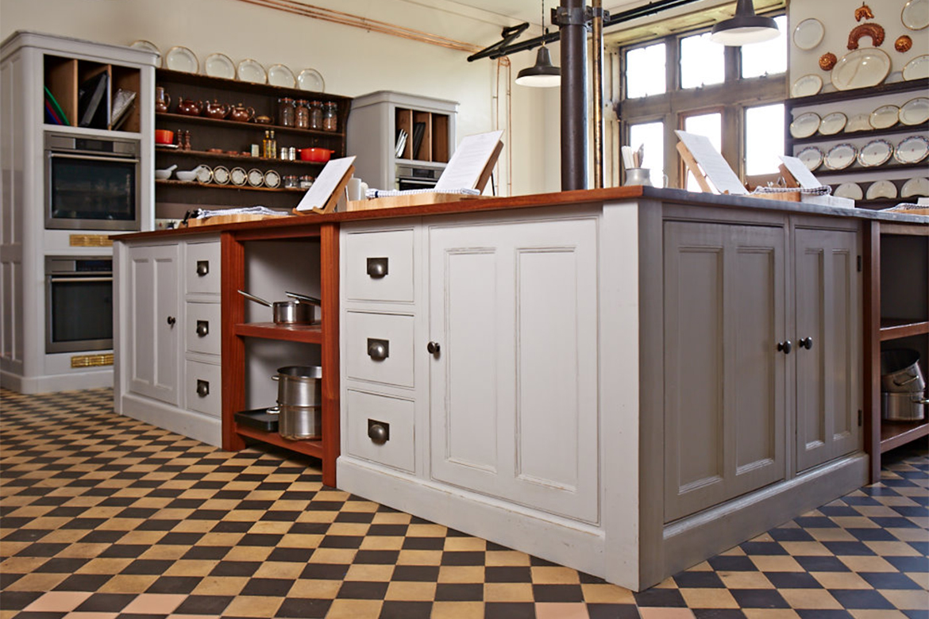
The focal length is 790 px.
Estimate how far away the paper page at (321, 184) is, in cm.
323.4
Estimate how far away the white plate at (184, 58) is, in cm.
683.8
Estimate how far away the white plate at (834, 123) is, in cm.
716.0
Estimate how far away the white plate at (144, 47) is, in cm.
662.1
